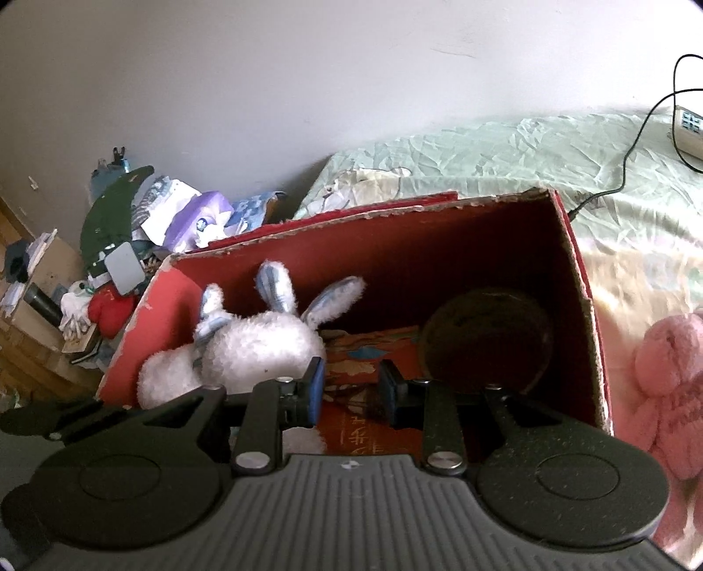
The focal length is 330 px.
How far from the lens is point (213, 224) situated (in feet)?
1.75

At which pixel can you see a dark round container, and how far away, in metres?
(483,337), 0.200 metres

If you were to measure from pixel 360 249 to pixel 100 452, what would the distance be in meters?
0.17

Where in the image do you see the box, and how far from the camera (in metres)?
(580, 281), 0.101 metres

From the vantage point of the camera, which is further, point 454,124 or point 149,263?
point 149,263

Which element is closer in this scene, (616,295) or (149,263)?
(616,295)

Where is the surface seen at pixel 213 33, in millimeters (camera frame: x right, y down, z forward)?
(-249, -453, 420)

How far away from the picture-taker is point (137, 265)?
47.9 centimetres

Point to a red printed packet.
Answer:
(373,352)

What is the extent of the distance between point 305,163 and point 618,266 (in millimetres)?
572

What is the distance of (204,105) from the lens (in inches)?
21.85

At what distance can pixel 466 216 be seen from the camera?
16.1cm

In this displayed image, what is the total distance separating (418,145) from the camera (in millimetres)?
478

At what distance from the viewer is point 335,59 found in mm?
438

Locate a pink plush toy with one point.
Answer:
(672, 395)

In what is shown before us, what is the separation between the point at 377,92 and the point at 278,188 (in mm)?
322

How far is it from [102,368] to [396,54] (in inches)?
29.15

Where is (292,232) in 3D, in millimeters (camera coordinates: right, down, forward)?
(-37, -33, 202)

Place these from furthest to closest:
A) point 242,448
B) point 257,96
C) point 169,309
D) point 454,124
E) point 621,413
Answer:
point 257,96 → point 454,124 → point 169,309 → point 621,413 → point 242,448

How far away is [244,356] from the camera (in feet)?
0.56

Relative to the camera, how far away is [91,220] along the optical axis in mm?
546
